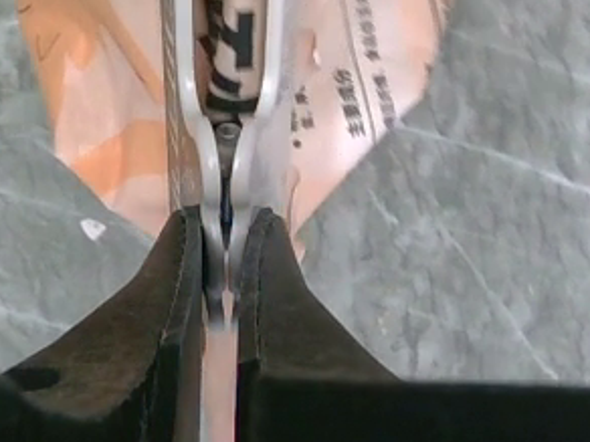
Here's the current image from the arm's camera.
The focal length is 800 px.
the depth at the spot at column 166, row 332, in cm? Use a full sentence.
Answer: The spot at column 166, row 332 appears at a camera distance of 9.0 cm.
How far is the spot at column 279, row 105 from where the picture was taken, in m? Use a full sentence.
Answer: Measured from the camera, the spot at column 279, row 105 is 0.139 m away.
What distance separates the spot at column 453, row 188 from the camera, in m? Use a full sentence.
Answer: From where the picture was taken, the spot at column 453, row 188 is about 0.321 m away.
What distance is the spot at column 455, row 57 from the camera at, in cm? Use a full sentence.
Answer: The spot at column 455, row 57 has a depth from the camera of 29.9 cm.
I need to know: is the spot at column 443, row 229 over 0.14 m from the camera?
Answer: yes
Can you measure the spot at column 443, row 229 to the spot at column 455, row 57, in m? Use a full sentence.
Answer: The spot at column 455, row 57 lies at a distance from the spot at column 443, row 229 of about 0.071 m.
